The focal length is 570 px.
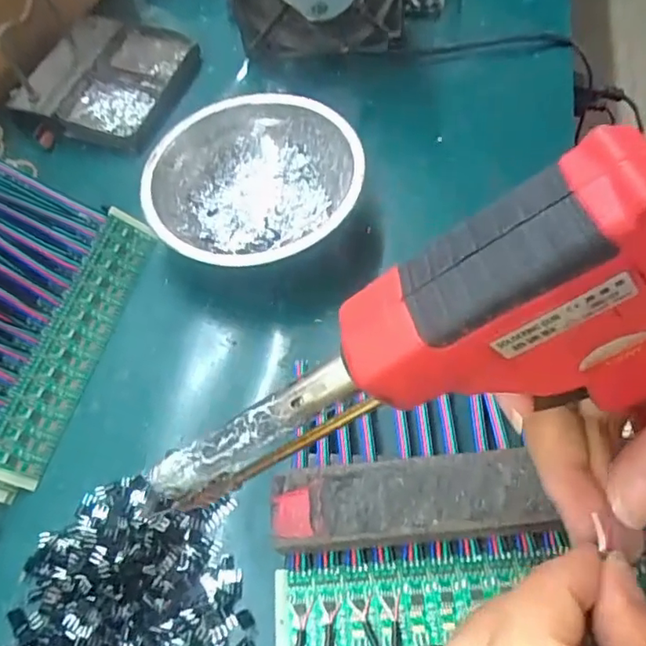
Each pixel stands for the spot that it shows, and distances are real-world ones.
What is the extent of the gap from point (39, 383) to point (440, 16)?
0.39 m

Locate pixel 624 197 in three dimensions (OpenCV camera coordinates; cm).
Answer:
(5.8, -2.4, 11.0)

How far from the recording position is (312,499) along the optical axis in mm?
237

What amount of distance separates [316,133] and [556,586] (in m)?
0.28

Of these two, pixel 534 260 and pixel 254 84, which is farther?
pixel 254 84

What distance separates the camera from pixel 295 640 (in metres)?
0.23

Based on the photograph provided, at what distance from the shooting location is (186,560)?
25.9cm

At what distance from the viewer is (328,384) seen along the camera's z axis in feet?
0.52

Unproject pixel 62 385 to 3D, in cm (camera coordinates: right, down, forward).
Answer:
(-13.9, 3.3, 30.6)

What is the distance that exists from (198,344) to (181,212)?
8.9 cm

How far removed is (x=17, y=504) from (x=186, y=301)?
13.5 centimetres

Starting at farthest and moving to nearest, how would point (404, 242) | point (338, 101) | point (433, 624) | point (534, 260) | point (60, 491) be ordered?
1. point (338, 101)
2. point (404, 242)
3. point (60, 491)
4. point (433, 624)
5. point (534, 260)

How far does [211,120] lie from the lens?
1.173 feet

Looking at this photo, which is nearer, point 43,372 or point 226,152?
point 43,372

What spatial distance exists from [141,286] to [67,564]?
0.508 ft

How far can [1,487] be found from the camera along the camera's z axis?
280 mm

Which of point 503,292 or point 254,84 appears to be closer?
point 503,292

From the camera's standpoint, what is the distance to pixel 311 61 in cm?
42.5

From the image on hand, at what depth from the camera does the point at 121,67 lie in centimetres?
42.5

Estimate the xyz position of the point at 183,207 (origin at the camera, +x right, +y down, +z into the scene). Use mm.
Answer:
(-86, -72, 355)

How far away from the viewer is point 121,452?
291 mm

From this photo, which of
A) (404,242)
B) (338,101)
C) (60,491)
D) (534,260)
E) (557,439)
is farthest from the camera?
(338,101)

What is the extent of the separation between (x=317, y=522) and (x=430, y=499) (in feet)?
0.15
